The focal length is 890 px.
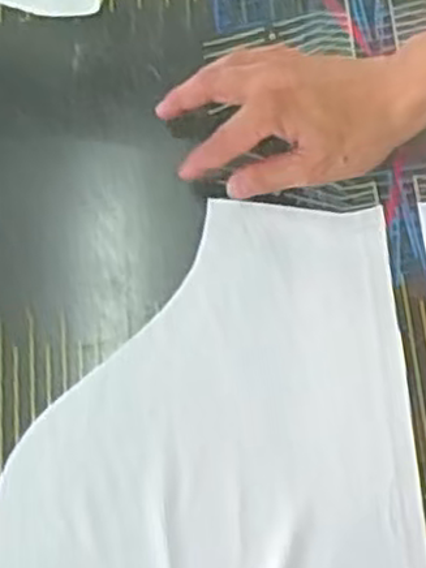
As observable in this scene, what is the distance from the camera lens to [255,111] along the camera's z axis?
0.527m

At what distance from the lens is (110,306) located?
0.592 meters

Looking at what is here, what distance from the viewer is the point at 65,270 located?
1.957 ft

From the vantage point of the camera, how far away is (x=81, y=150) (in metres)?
0.626

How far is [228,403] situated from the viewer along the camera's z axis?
56.5cm

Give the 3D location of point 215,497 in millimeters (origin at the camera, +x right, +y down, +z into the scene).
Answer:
(3, 127, 553)

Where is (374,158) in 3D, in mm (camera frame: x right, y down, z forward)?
(96, -75, 522)

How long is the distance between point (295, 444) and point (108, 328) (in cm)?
14.0

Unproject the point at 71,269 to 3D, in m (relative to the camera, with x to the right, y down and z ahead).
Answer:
(-0.091, -0.011, 0.597)

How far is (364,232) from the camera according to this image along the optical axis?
22.91 inches

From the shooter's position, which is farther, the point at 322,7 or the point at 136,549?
the point at 322,7

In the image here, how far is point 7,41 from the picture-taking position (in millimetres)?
652

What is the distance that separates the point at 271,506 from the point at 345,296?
5.42 inches

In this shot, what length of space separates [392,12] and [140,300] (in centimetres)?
27.2

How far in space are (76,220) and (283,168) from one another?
5.79 inches

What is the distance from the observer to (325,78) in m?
0.514

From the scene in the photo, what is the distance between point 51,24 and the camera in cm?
64.9

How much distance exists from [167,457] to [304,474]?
84 millimetres

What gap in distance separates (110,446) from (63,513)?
0.153 ft
